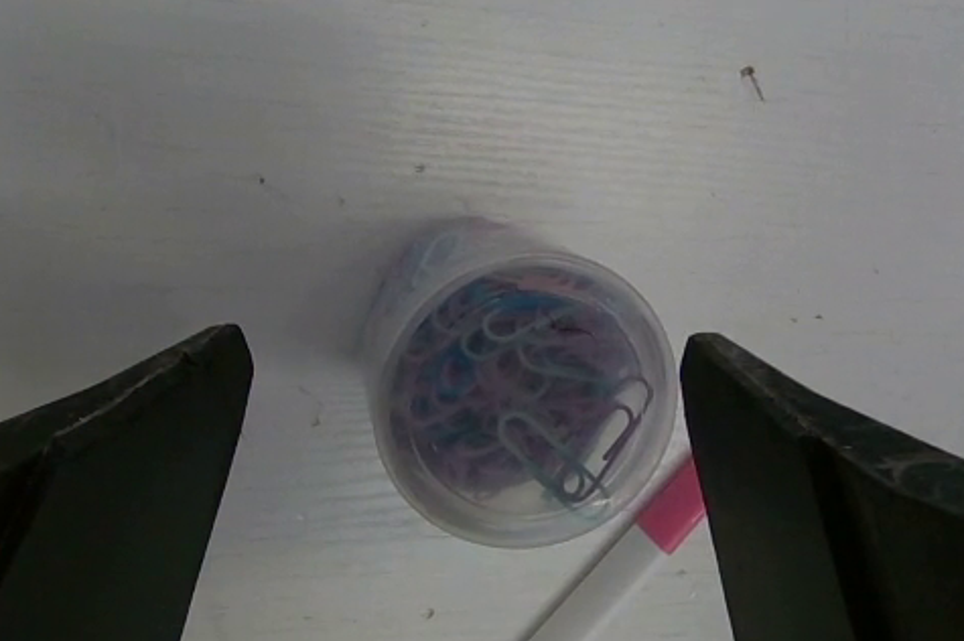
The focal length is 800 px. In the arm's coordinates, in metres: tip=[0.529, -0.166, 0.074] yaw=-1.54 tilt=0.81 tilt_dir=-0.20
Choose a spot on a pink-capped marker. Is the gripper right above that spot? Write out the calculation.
Pink-capped marker: at (670, 516)
Spot straight below the gripper: (451, 337)
Gap right in the picture ~ 0.066 m
Gap up in the picture ~ -0.060 m
Picture right, in the arm's axes = (cos(yaw), sin(yaw)) = (cos(-1.54), sin(-1.54)) = (0.031, -1.000)
Picture up, in the arm's axes = (-sin(yaw), cos(yaw)) = (1.000, 0.031)
Move = gap right * picture right + gap up * picture up = 0.066 * (0.031, -1.000) + (-0.060) * (1.000, 0.031) = (-0.058, -0.068) m
Goal = tip + move = (0.529, -0.166) + (-0.058, -0.068) = (0.471, -0.234) m
Distance to move = sqrt((-0.058)**2 + (-0.068)**2) = 0.089 m
Lined up (within 0.02 m)? 0.089 >= 0.02, so no
